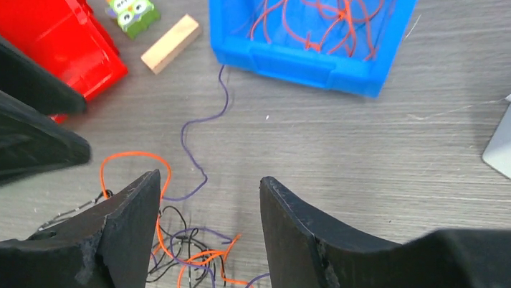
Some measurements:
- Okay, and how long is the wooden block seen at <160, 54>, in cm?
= 7.6
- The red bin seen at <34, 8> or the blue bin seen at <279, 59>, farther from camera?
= red bin
